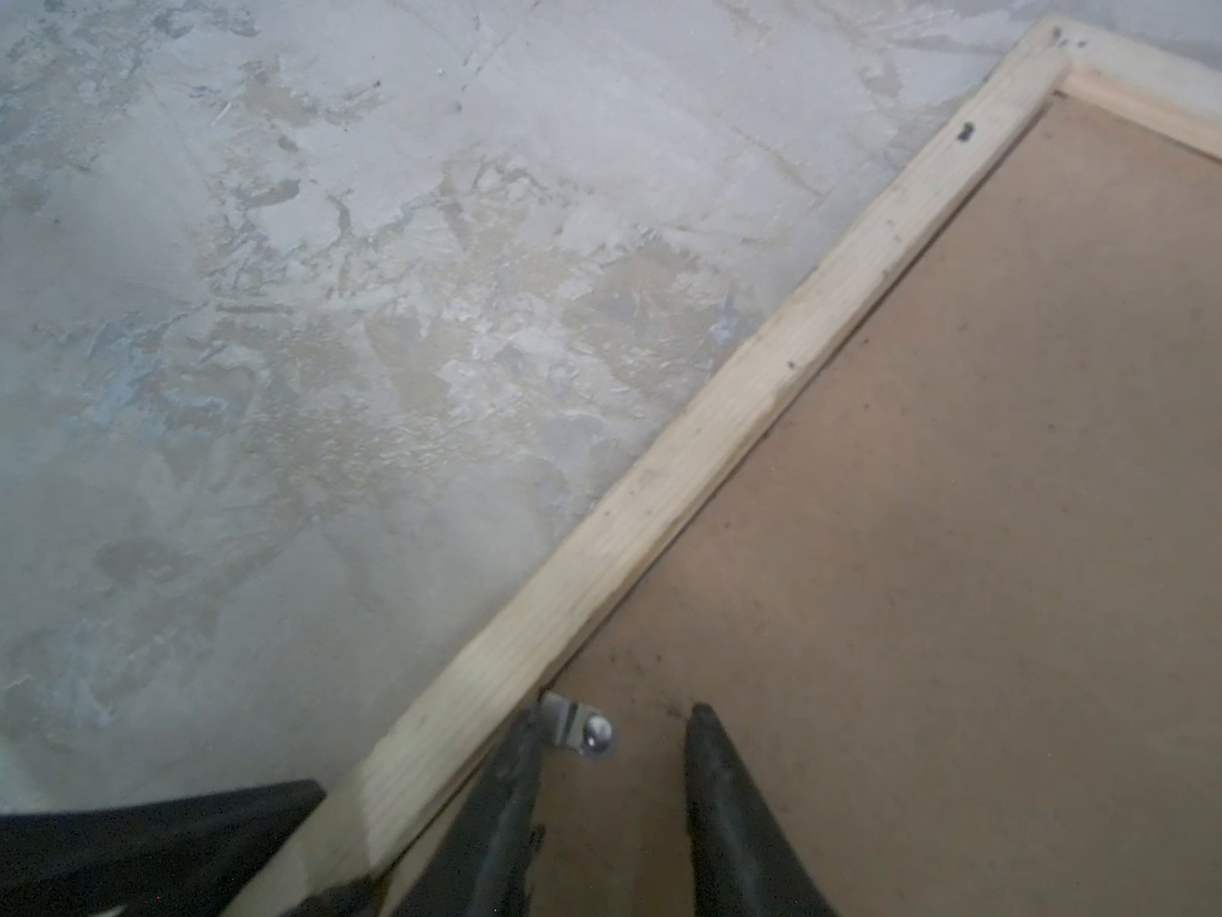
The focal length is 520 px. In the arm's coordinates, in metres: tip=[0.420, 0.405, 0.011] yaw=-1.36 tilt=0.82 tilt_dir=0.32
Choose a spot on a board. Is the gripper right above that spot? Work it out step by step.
Board: at (1037, 476)
Spot straight below the gripper: (613, 737)
Offset right in the image ≈ 0.096 m
Offset up in the image ≈ 0.049 m
Image right, in the arm's axes = (cos(yaw), sin(yaw)) = (cos(-1.36), sin(-1.36)) = (0.209, -0.978)
Image up, in the arm's axes = (-sin(yaw), cos(yaw)) = (0.978, 0.209)
Move = offset right × image right + offset up × image up = 0.096 × (0.209, -0.978) + 0.049 × (0.978, 0.209) = (0.068, -0.084) m
New position = tip + move = (0.420, 0.405) + (0.068, -0.084) = (0.488, 0.321) m
Distance to move = √(0.068² + (-0.084)²) = 0.108 m
Lined up (within 0.02 m)? 0.108 ≥ 0.02, so no
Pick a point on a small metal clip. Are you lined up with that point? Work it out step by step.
Small metal clip: at (573, 723)
Spot straight below the gripper: (613, 737)
Offset right in the image ≈ -0.008 m
Offset up in the image ≈ 0.003 m
Image right, in the arm's axes = (cos(yaw), sin(yaw)) = (cos(-1.36), sin(-1.36)) = (0.209, -0.978)
Image up, in the arm's axes = (-sin(yaw), cos(yaw)) = (0.978, 0.209)
Move = offset right × image right + offset up × image up = -0.008 × (0.209, -0.978) + 0.003 × (0.978, 0.209) = (0.001, 0.008) m
New position = tip + move = (0.420, 0.405) + (0.001, 0.008) = (0.421, 0.413) m
Distance to move = √(0.001² + 0.008²) = 0.008 m
Lined up (within 0.02 m)? 0.008 < 0.02, so yes
